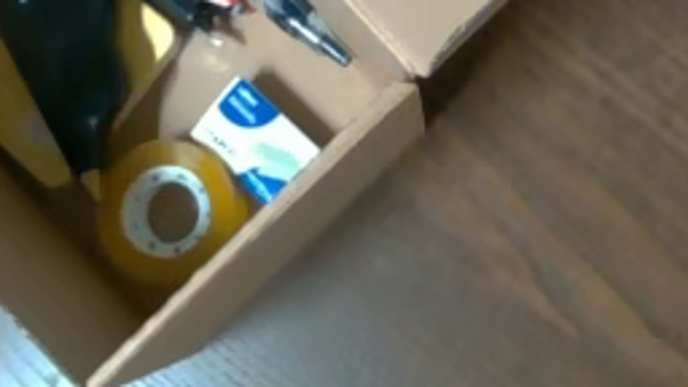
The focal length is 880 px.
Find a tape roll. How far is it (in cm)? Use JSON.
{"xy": [173, 208], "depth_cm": 33.5}
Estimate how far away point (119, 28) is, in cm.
33.6
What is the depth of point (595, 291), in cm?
33.4
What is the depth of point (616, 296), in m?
0.333
